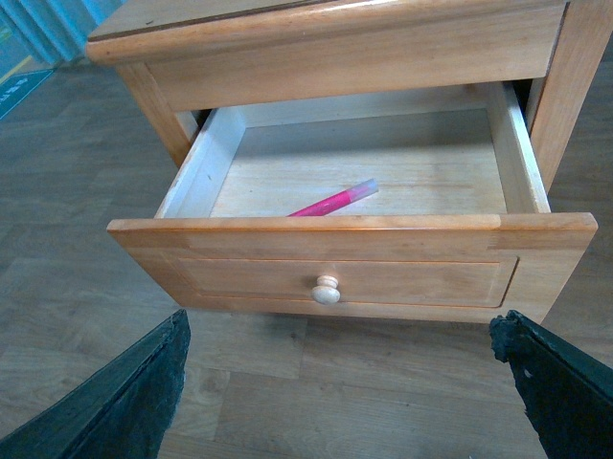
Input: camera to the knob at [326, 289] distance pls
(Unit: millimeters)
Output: Approx. 318 mm
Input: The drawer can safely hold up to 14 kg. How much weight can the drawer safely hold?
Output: Up to 14 kg.
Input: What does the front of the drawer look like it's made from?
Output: It seems to be made of wood.
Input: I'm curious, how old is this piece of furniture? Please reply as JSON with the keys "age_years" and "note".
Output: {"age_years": null, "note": "The photo can't show how old the furniture is."}
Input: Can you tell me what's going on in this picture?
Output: A drawer has been pulled open above a grey-brown plank-patterned floor, showing a slim pink object lying inside, with two dark gripper fingers in the foreground.
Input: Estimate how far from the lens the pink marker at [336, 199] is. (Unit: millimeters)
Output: Approx. 427 mm
